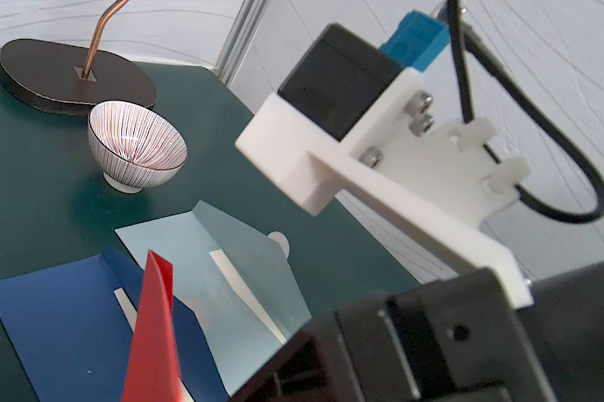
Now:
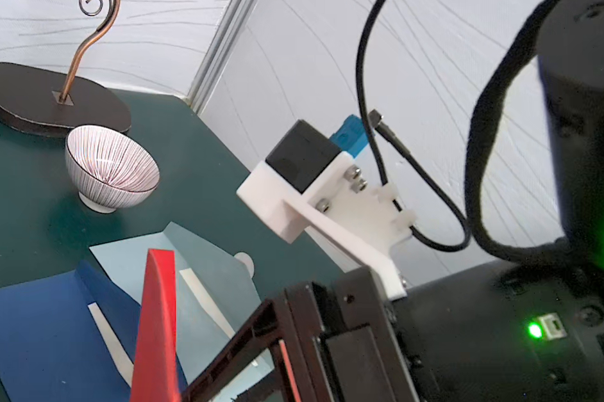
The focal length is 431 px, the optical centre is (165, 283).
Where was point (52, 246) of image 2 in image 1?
[77, 229]
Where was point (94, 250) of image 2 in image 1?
[120, 233]
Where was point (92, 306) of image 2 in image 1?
[118, 291]
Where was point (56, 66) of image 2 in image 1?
[78, 41]
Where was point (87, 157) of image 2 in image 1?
[111, 134]
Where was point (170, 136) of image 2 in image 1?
[199, 109]
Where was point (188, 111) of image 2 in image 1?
[217, 83]
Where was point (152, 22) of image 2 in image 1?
out of view
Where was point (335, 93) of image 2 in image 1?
hidden
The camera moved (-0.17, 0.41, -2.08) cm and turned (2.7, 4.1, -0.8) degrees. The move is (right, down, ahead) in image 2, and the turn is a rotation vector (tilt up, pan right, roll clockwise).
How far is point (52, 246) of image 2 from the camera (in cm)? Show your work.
In image 1: (77, 229)
Lens distortion: small
With the camera's turn undone = (77, 229) rotated by (-2.7, -4.1, 0.8) degrees = (45, 247)
Shift in x = 45 - 52 = -7 px, too small to triangulate
Depth ~ 43.6 cm
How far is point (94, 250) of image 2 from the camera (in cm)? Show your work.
In image 1: (120, 233)
Lens distortion: small
With the camera's turn undone = (120, 233) rotated by (-2.7, -4.1, 0.8) degrees = (89, 252)
Shift in x = 89 - 94 = -5 px, too small to triangulate
Depth ~ 45.9 cm
